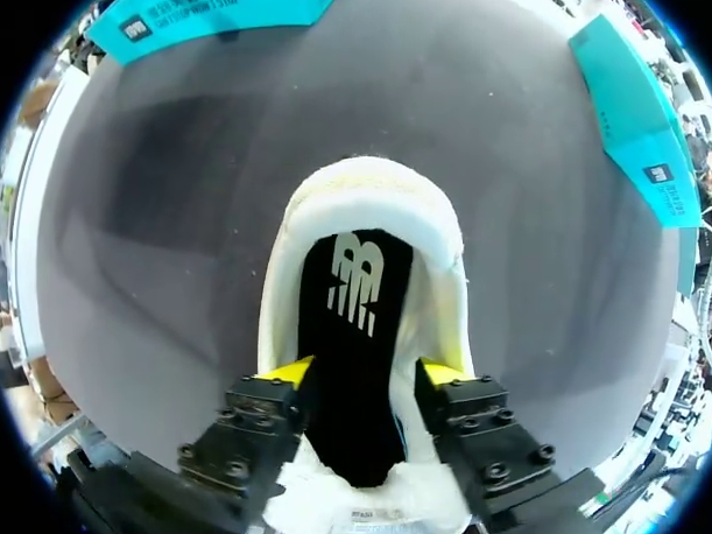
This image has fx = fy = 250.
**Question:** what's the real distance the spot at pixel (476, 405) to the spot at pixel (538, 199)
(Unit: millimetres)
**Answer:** 206

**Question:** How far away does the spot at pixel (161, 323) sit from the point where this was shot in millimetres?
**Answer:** 171

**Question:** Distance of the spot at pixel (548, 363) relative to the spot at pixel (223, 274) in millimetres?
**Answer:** 324

